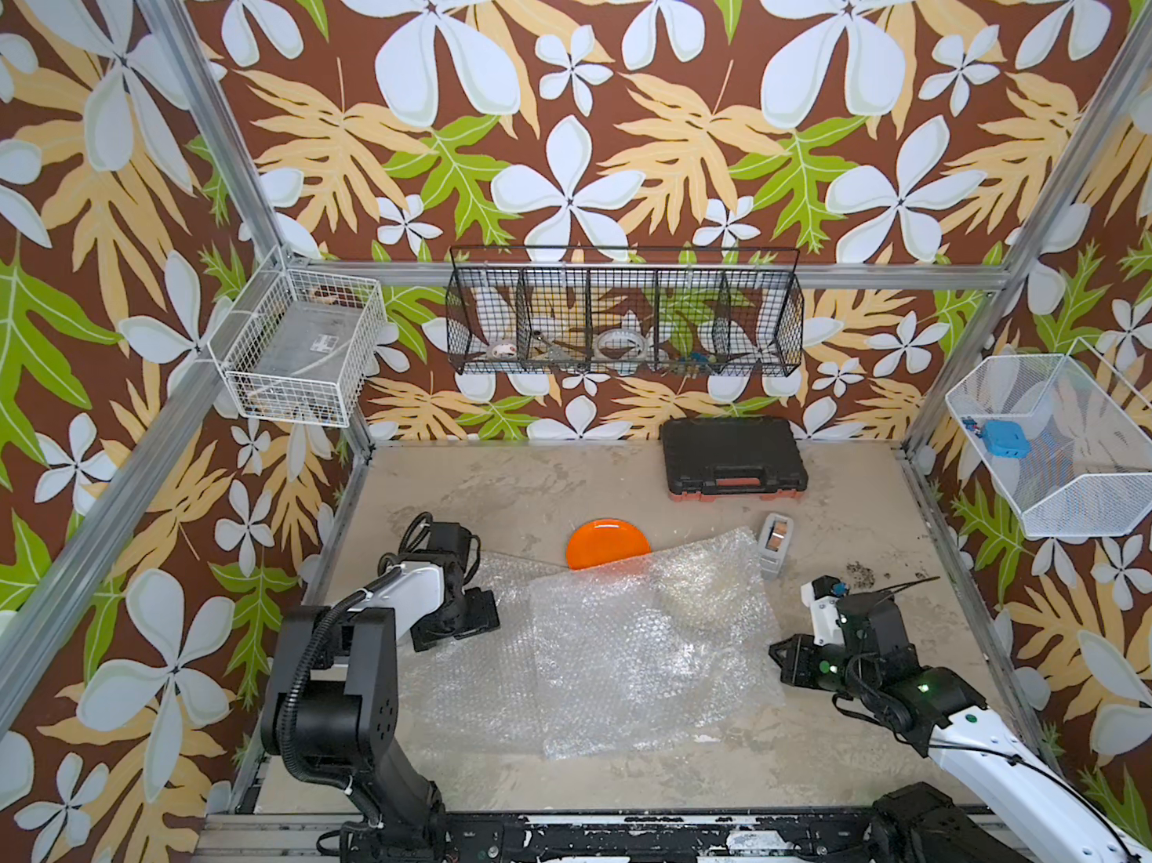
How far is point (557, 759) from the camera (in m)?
0.800
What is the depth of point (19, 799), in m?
0.524
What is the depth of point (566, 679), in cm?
86.4
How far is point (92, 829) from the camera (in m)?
0.601
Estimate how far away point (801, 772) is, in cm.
82.4
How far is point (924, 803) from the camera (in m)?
0.670
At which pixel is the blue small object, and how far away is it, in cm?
(1008, 438), 87.4 cm
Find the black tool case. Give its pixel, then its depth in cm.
(711, 458), 120.8 cm
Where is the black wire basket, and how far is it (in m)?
(523, 311), 0.983 m
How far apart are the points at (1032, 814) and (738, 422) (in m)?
0.842
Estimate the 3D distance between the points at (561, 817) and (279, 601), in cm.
58.1
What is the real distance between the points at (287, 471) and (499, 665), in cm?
49.9
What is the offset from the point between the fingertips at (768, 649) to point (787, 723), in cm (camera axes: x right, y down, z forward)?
3.8, 11.8, 2.9
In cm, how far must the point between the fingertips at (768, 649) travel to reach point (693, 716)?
14.5
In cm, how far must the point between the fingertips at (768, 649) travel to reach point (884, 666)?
22.2
